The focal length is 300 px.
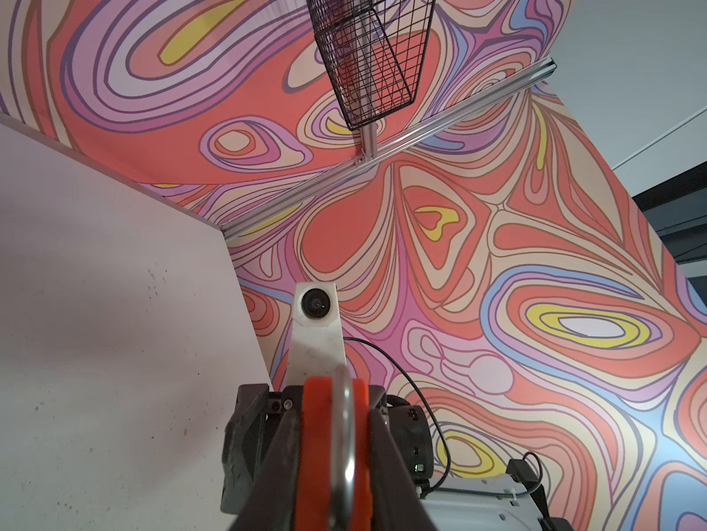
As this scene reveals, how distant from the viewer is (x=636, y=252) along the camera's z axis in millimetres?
719

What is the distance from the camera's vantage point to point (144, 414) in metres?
0.34

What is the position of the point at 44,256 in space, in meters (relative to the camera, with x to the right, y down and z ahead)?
(-0.339, -0.009, 0.296)

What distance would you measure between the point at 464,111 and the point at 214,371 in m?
0.83

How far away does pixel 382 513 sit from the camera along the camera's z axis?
62 millimetres

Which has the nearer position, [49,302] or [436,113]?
[49,302]

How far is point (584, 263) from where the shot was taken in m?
0.73

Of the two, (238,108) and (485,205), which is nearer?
(238,108)

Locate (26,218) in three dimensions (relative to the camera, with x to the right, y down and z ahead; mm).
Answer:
(-356, -48, 291)

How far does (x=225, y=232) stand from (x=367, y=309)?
1.461ft

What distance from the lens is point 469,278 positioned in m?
0.75

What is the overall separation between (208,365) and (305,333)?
0.37 m

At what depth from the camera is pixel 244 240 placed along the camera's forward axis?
2.726 ft

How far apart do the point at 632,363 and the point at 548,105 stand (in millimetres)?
599

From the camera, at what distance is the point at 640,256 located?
0.72m

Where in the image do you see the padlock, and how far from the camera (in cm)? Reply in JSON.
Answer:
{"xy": [315, 459], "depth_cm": 8.2}

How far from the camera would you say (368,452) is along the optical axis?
8.5cm

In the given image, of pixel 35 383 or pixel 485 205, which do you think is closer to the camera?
pixel 35 383
